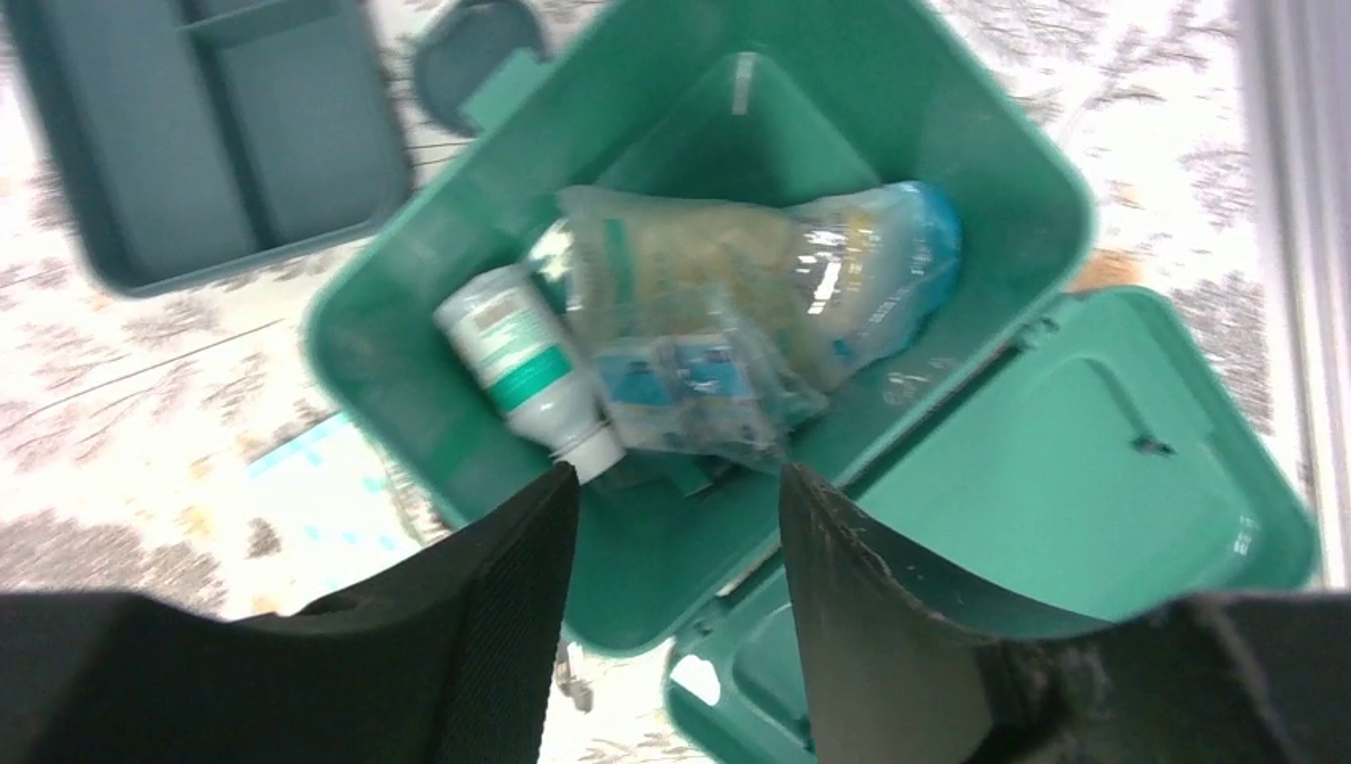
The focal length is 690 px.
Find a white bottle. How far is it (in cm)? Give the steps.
Position in the image: (499, 325)
Edges: (470, 282), (602, 472)
Apparent size = √((602 - 470)² + (472 - 282)²) = 231 px
True size ≈ 10.0 cm
Depth = focal length × true size / apparent size = 690 × 10.0 / 231 = 29.9 cm
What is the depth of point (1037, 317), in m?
0.208
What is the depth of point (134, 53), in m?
0.327
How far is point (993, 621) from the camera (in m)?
0.065
